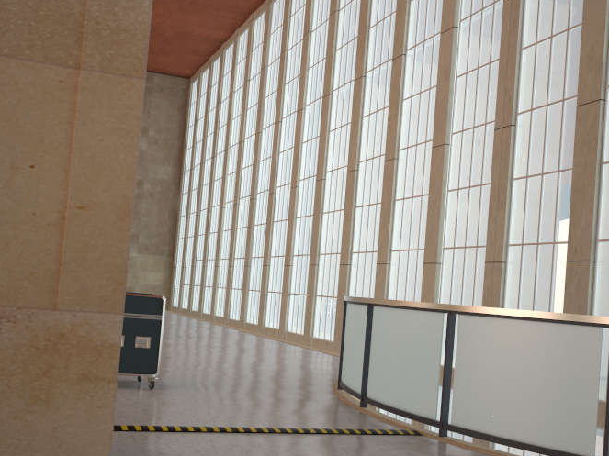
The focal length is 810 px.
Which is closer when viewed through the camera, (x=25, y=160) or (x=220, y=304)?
(x=25, y=160)

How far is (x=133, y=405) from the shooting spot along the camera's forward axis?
450 inches

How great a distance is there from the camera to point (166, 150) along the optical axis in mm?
61675

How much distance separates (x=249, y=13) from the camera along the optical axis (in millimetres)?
46588

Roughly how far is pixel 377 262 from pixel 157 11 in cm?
2690

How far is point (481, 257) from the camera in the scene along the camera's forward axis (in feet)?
70.6

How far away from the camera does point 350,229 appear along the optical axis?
1173 inches

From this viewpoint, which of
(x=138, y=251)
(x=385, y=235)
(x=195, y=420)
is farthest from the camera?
(x=138, y=251)

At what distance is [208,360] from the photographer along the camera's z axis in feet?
63.2

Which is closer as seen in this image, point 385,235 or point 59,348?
point 59,348

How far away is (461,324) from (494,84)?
12.8 m

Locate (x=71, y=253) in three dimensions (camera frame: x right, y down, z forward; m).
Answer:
(-1.98, 0.22, 6.94)

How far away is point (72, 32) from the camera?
23.2 feet

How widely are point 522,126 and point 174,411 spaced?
12.9 meters

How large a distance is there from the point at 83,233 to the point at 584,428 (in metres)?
5.79

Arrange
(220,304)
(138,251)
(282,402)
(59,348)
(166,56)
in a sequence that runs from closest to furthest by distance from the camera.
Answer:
1. (59,348)
2. (282,402)
3. (220,304)
4. (166,56)
5. (138,251)

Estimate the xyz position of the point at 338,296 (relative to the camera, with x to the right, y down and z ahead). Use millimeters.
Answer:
(1269, 2571, 30192)

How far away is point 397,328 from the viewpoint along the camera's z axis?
11.9m

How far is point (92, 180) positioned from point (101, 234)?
470 millimetres

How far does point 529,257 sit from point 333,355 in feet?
23.1

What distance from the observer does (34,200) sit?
271 inches

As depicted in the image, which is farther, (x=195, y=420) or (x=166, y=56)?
(x=166, y=56)

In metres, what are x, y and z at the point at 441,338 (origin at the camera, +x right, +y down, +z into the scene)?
(1.84, 1.48, 10.82)
